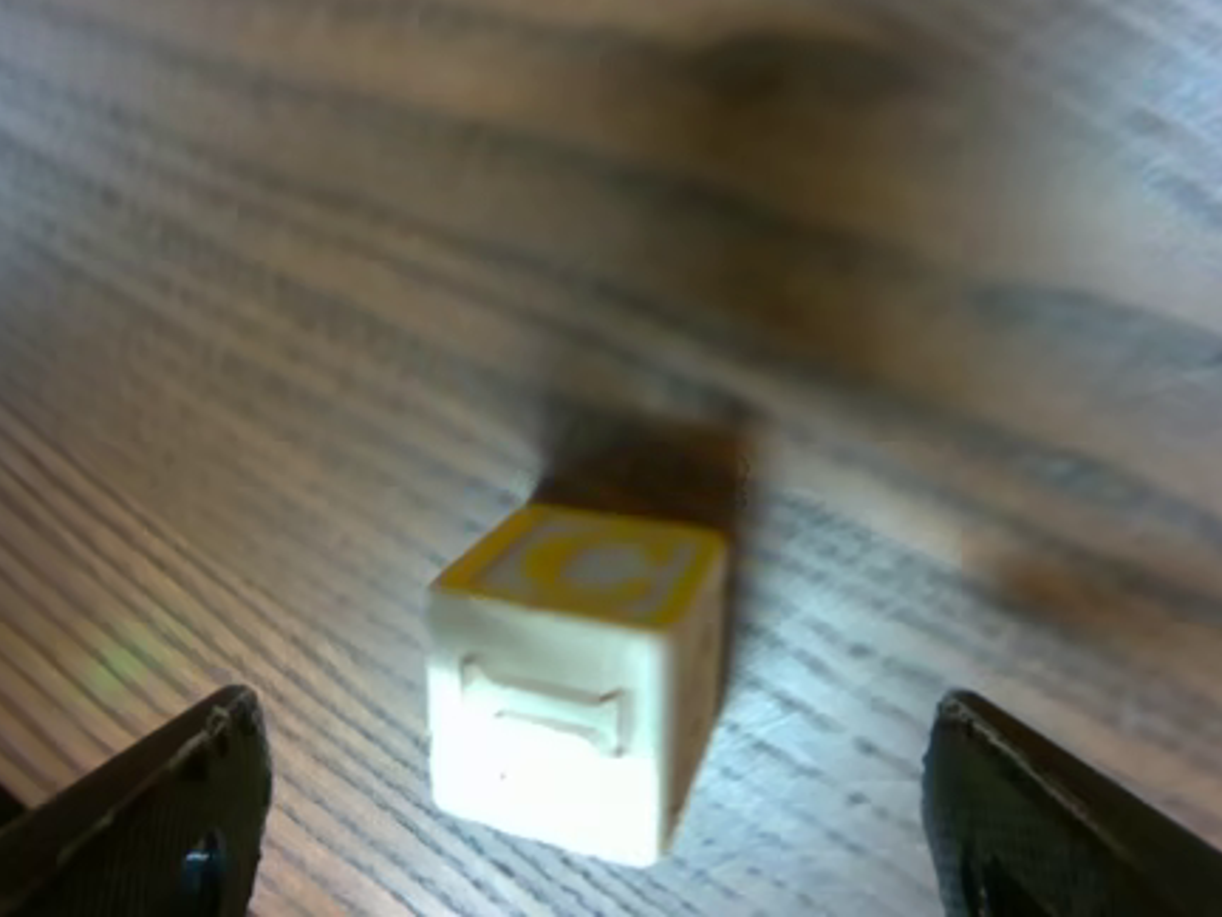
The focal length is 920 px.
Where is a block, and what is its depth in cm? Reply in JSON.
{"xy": [578, 607], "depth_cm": 10.5}
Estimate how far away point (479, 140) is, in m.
0.122
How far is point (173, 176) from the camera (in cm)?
14.0
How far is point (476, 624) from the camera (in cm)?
10.6
